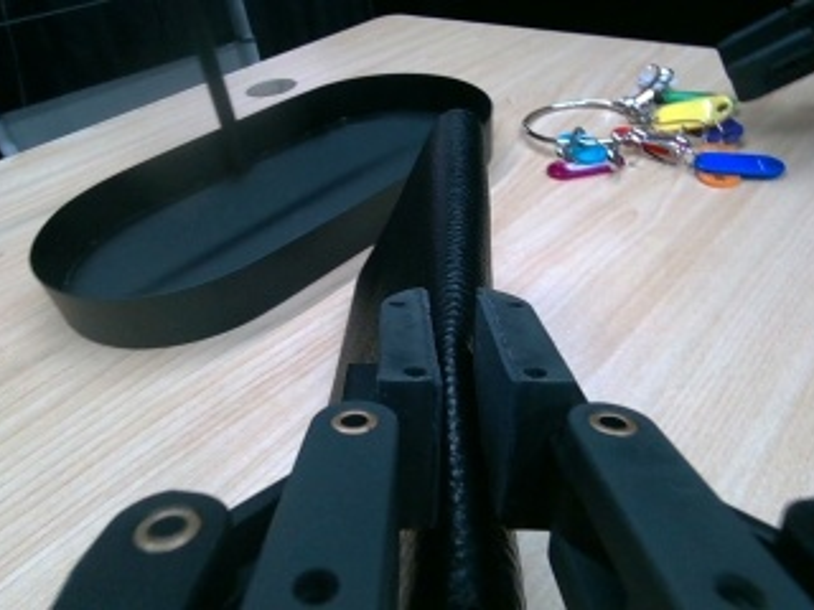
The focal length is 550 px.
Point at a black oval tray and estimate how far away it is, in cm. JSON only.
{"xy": [214, 227], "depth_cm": 33.6}
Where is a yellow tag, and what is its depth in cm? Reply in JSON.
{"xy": [698, 113], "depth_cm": 35.0}
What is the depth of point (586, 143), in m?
0.353
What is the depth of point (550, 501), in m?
0.081
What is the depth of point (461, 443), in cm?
9.4
